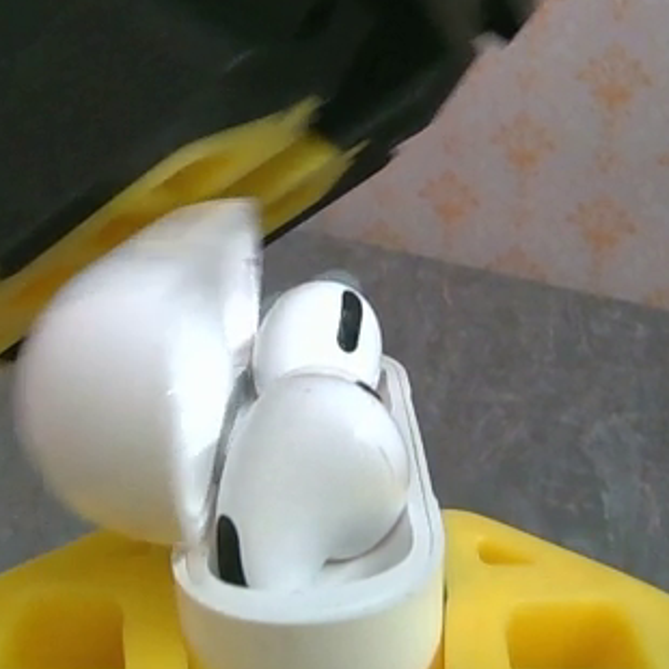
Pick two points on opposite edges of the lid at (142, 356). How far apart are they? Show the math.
Real span: about 1.6 cm
Opposite edges: (34, 329), (239, 381)
Apparent span = sqrt((239 - 34)^2 + (381 - 329)^2) = 211 px
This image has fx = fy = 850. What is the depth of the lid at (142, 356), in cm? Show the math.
Depth = focal length * real span / apparent span = 850 * 1.6 / 211 = 6.4 cm
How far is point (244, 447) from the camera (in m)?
0.06
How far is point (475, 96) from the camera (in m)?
0.74
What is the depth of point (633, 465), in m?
0.48
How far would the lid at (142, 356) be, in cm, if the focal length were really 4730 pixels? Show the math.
Depth = focal length * real span / apparent span = 4730 * 1.6 / 211 = 35.9 cm
